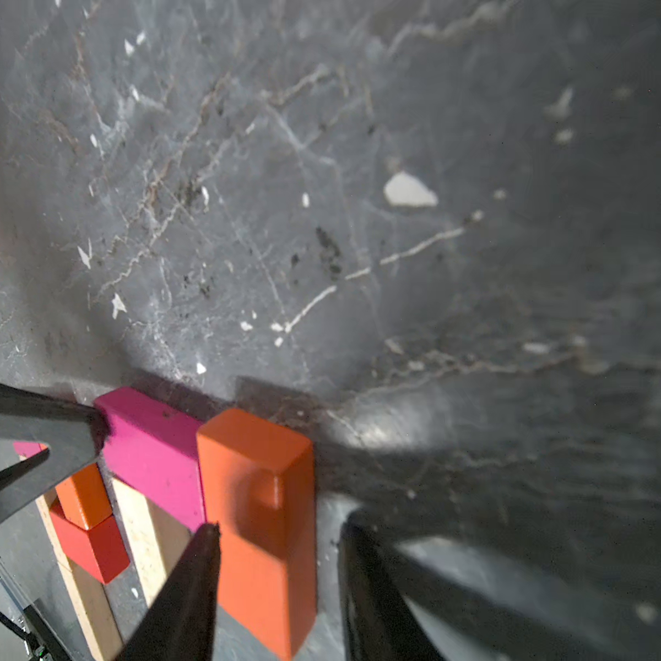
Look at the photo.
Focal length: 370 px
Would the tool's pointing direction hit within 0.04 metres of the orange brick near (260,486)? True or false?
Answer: True.
